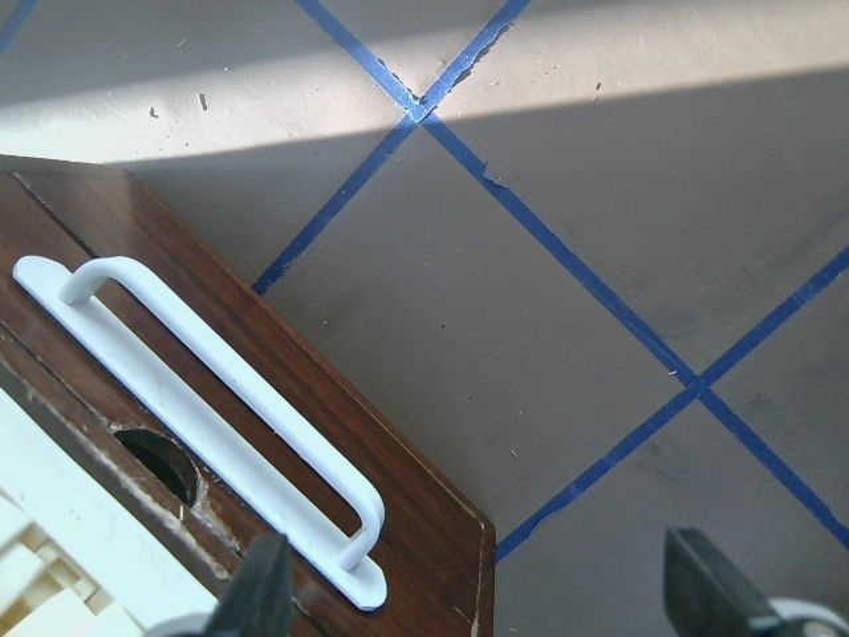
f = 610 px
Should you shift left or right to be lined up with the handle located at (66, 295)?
left

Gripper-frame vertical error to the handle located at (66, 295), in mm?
60 mm up

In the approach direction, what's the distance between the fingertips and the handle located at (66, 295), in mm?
97 mm

